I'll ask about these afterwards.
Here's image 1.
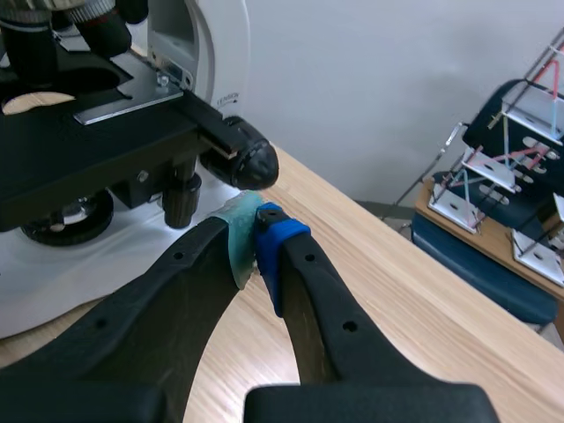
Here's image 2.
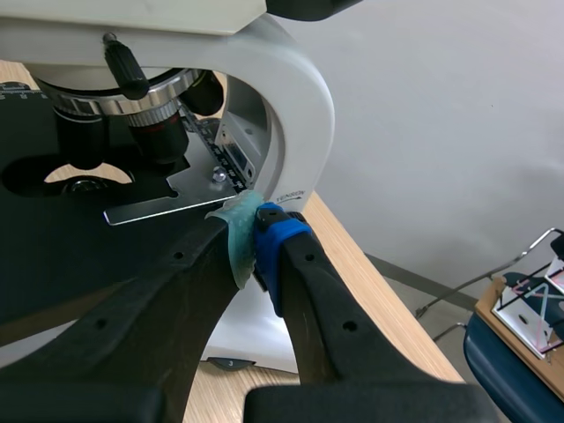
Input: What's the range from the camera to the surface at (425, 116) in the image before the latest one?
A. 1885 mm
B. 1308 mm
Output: B
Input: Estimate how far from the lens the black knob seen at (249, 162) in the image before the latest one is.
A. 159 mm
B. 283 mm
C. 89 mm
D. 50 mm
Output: B
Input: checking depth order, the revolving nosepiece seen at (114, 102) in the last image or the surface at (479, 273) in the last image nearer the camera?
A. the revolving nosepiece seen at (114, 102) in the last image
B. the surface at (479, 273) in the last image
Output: A
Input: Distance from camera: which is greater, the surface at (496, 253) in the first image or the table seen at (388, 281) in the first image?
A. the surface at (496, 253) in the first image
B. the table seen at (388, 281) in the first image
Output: A
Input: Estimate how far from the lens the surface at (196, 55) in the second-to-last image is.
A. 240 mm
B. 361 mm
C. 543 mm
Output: A
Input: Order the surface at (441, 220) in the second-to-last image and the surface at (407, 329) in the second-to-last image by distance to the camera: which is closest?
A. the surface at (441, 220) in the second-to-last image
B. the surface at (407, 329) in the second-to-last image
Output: B
